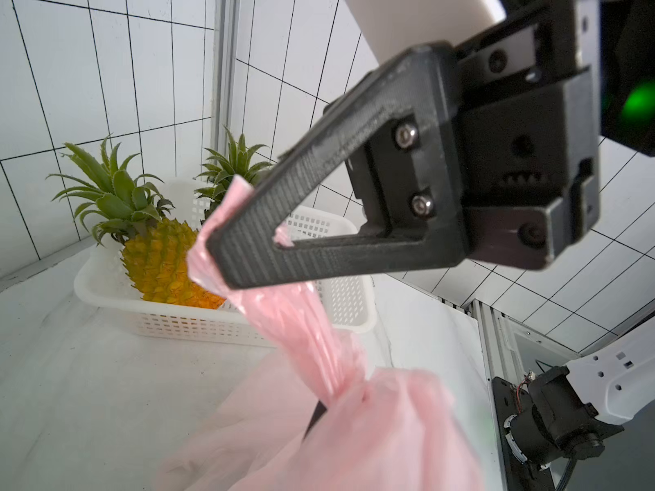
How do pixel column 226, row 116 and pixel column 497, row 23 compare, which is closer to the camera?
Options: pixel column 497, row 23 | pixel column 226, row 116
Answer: pixel column 497, row 23
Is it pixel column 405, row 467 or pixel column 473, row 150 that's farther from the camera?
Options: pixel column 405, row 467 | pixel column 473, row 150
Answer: pixel column 473, row 150
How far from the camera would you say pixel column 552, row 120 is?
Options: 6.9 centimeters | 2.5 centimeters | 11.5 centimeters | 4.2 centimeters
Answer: 6.9 centimeters
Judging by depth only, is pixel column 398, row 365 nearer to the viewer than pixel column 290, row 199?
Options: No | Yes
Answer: No
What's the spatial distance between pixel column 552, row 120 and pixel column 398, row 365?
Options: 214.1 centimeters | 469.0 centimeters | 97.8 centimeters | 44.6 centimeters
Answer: 44.6 centimeters
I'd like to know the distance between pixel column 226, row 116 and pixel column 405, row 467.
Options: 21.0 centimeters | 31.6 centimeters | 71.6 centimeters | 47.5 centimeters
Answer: 71.6 centimeters
